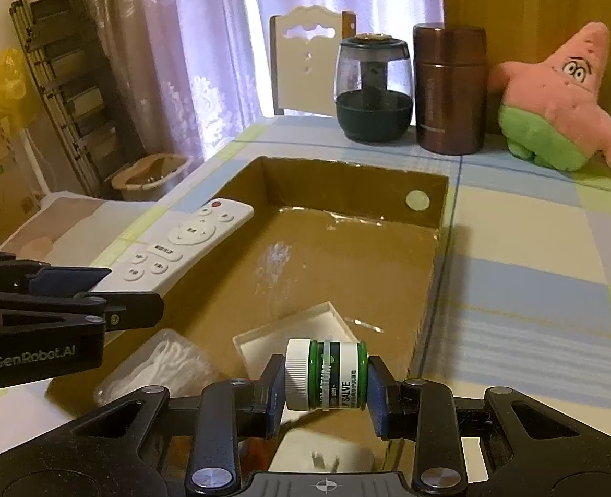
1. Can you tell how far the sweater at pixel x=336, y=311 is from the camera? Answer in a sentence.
I can't find the sweater in this picture.
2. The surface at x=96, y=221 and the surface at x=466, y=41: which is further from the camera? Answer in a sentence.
Looking at the surface at x=96, y=221 and the surface at x=466, y=41, the one further back is the surface at x=96, y=221.
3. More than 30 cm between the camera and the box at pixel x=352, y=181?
Yes
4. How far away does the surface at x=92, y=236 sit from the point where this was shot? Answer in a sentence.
The surface at x=92, y=236 lies at roughly 99.5 cm from the camera.
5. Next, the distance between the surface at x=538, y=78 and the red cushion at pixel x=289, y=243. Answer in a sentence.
I don't see a red cushion.
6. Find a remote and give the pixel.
x=180, y=244
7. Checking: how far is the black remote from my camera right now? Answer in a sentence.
I can't tell, because I don't see any black remote.
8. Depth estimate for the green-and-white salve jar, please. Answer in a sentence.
Measured from the camera, the green-and-white salve jar is 12.8 cm away.
